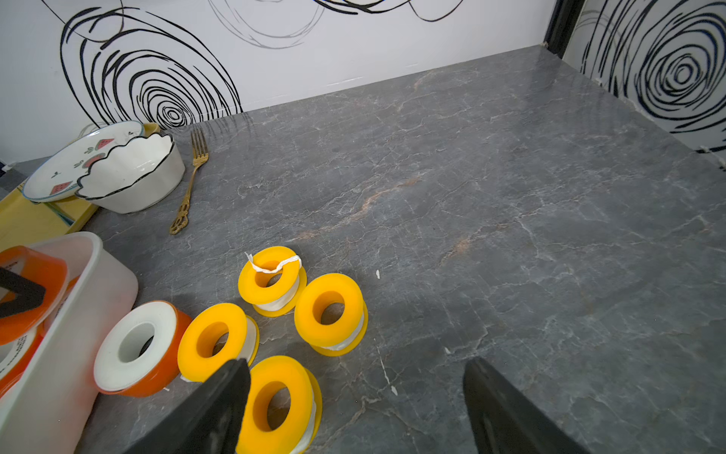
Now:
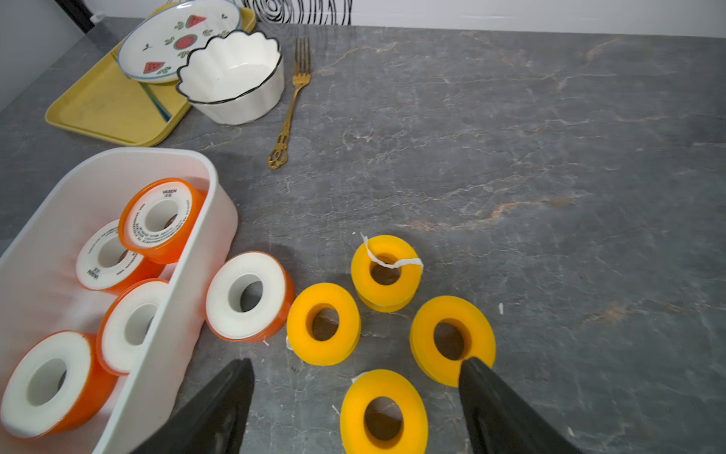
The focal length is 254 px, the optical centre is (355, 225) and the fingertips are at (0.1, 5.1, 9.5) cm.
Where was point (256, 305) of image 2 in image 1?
[147, 349]
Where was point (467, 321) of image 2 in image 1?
[340, 288]
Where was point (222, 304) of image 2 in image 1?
[111, 361]
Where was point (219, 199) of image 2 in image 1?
[107, 264]
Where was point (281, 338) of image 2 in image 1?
[180, 378]
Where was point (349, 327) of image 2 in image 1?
[238, 334]
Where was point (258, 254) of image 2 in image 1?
[151, 304]
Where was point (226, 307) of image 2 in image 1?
[115, 362]
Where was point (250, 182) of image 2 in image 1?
[153, 252]
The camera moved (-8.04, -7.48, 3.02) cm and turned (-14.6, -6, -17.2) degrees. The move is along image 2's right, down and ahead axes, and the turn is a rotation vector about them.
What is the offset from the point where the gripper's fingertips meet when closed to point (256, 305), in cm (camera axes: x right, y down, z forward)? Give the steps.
Match in image 1: (147, 349)
Lens distortion: small
Corrected for the turn = (147, 349) rotated by (14.6, 6, 17.2) degrees = (183, 218)
Parallax in y = 218 - 305 = -87 px
Pixels from centre = 218 - 225 = -7 px
Depth = (focal length * move down - pixels from centre * move ahead) / parallax = (254 * (-7.48) - (-7) * 3.02) / (-87) = (-1899.92 - (-21.14)) / (-87) = -1878.78 / (-87) = 21.6 cm
Right of the camera ~ -8.4 cm
Down from the camera ~ 6.3 cm
Offset = (right, down, depth) - fingertips = (-8.4, 6.3, 21.6) - (0.1, 5.1, 9.5) = (-8.5, 1.2, 12.1) cm
If I closed now, would that point be between the fingertips? no
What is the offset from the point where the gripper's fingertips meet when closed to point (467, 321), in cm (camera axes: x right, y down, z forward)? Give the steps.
Match in image 1: (340, 288)
Lens distortion: small
Corrected for the turn = (340, 288) rotated by (14.6, 6, 17.2) degrees = (359, 220)
Parallax in x = 359 - 467 = -108 px
Pixels from centre = 359 - 355 = 4 px
Depth = (focal length * move right - pixels from centre * move ahead) / parallax = (254 * (-8.04) - 4 * 3.02) / (-108) = (-2042.16 - 12.08) / (-108) = -2054.24 / (-108) = 19.0 cm
Right of the camera ~ 8.4 cm
Down from the camera ~ 6.7 cm
Offset = (right, down, depth) - fingertips = (8.4, 6.7, 19.0) - (0.1, 5.1, 9.5) = (8.3, 1.6, 9.5) cm
If I closed now, would that point be between the fingertips? no
